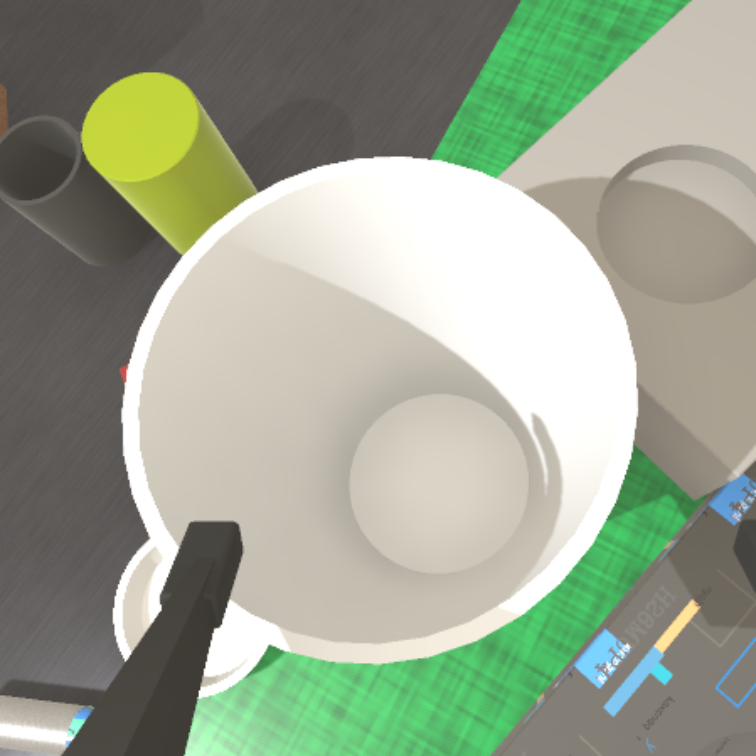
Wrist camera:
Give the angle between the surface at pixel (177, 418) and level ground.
83°
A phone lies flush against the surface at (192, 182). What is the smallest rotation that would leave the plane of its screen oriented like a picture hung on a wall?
0°
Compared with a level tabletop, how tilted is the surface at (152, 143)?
0°
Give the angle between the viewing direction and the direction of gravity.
20°
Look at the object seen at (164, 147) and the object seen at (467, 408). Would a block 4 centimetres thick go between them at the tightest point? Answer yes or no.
yes
